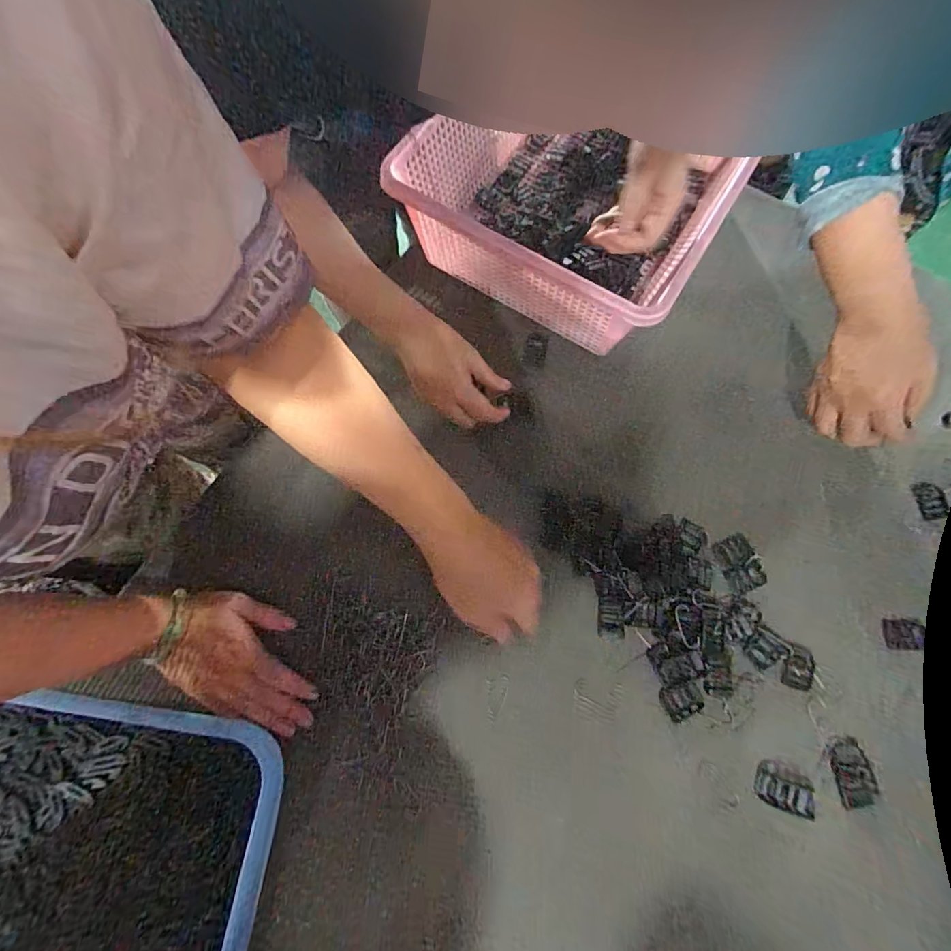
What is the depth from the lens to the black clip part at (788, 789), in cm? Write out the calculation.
Edges: (754, 778), (815, 803)
True size across the line of sight ≈ 5.9 cm
Size in pixels = √((815 − 754)² + (803 − 778)²) = 66 px
Focal length ≈ 460 px
Distance from the camera = focal length × true size ÷ size in pixels = 460 × 5.9 ÷ 66 = 41.1 cm
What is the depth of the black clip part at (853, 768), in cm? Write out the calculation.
Edges: (841, 736), (864, 808)
True size across the line of sight ≈ 6.8 cm
Size in pixels = √((864 − 841)² + (808 − 736)²) = 76 px
Distance from the camera = focal length × true size ÷ size in pixels = 460 × 6.8 ÷ 76 = 41.2 cm
